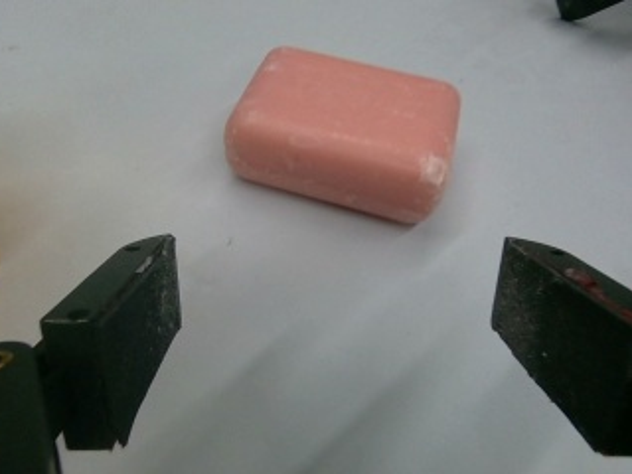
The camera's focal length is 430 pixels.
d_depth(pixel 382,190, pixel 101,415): 78mm.
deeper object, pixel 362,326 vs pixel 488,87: Pixel 488,87.
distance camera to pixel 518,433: 123mm.
